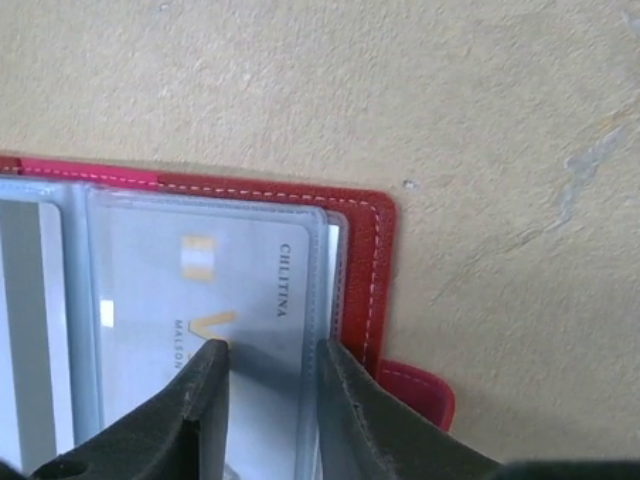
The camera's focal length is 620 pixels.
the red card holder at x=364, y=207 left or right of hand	right
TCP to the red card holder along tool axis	23 mm
